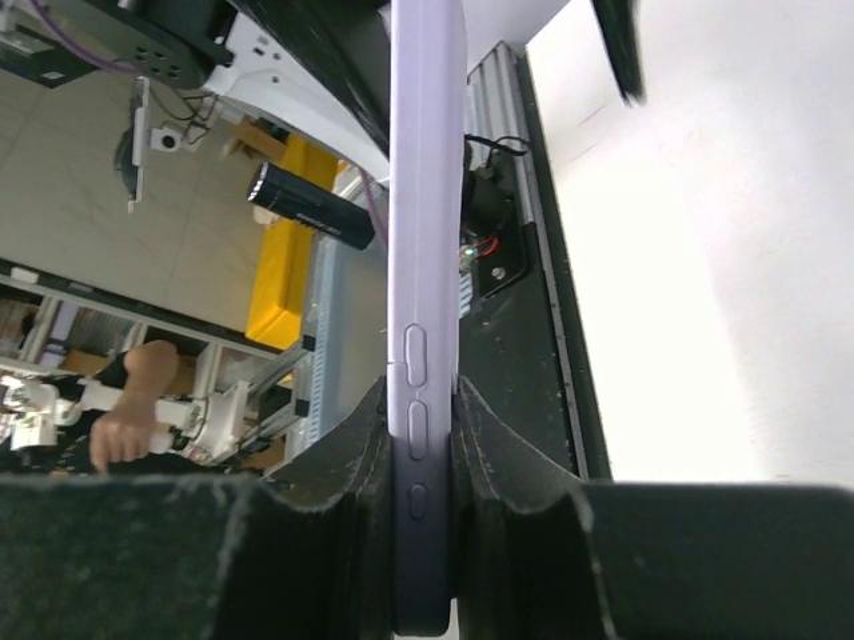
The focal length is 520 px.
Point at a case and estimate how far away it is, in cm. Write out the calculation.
Pixel: (423, 200)
Opposite edges: (387, 317), (457, 318)
Apparent size = sqrt((457 - 387)**2 + (318 - 317)**2) = 70 px
Physical size ~ 1.3 cm
Distance from the camera = focal length * physical size / apparent size = 520 * 1.3 / 70 = 9.7 cm
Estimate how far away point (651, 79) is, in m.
0.487
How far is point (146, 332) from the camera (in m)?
2.482
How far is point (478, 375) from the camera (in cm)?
55.5
